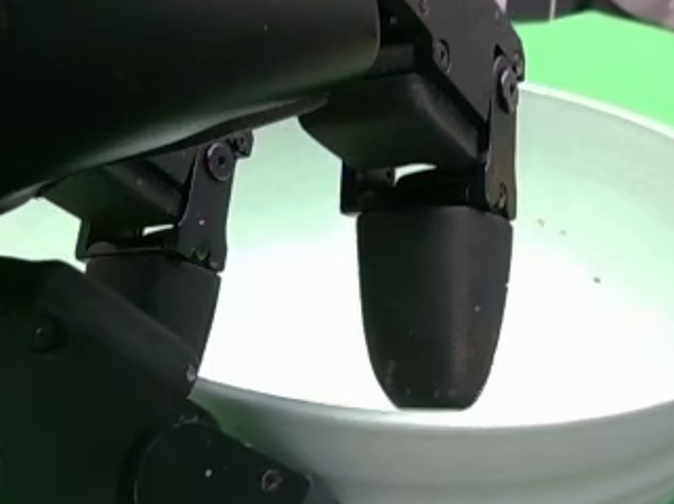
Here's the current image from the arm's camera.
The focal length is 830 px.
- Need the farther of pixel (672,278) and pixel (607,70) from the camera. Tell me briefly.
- The more distant is pixel (607,70).
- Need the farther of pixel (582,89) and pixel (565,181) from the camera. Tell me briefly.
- The more distant is pixel (582,89).
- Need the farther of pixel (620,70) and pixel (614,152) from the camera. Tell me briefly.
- The more distant is pixel (620,70).
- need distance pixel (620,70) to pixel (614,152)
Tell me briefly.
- 45.9 cm
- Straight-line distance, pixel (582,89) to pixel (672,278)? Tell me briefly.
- Around 42.0 cm, point to point.
